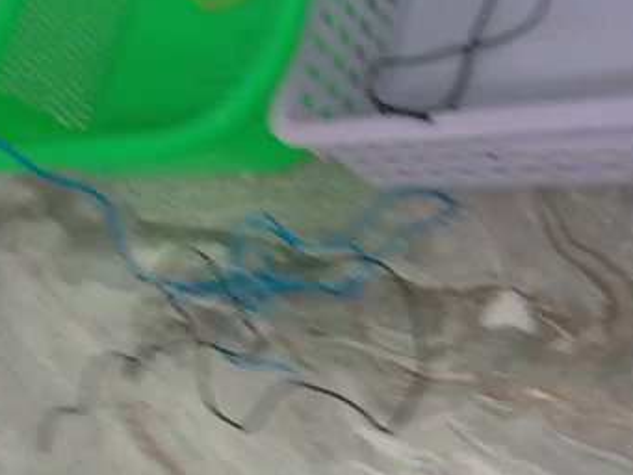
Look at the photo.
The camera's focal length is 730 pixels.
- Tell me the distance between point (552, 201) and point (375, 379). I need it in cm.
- approx. 11.1 centimetres
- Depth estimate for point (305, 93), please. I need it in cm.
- approx. 32.8 centimetres
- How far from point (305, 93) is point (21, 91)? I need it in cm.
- approx. 24.4 centimetres
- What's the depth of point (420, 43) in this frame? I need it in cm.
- approx. 39.5 centimetres
